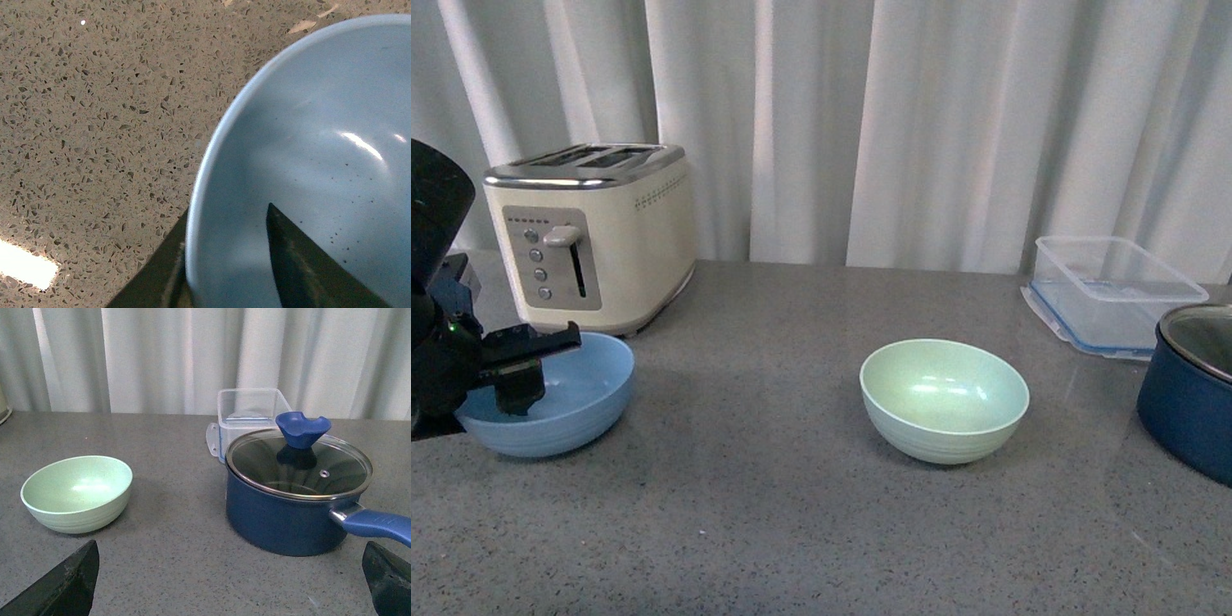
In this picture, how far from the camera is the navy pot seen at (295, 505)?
32.7cm.
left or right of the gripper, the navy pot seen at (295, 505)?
Right.
